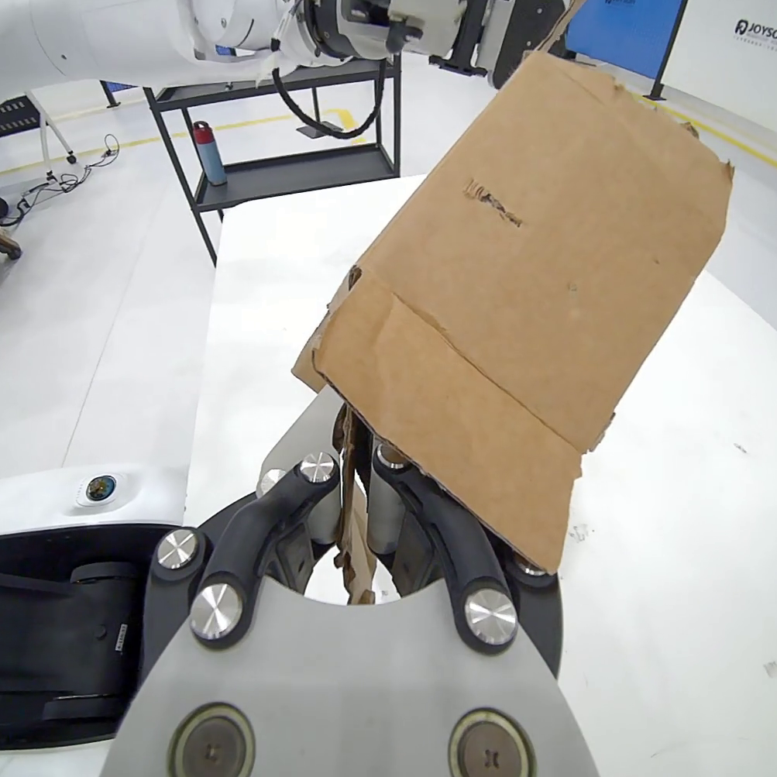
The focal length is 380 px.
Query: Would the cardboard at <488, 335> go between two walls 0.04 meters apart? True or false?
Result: false
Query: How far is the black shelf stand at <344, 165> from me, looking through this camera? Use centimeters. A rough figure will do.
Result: 135
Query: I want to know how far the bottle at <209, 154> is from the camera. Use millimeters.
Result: 1232
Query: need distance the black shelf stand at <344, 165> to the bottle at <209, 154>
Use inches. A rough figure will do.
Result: 18
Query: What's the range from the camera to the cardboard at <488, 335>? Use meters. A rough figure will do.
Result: 0.08
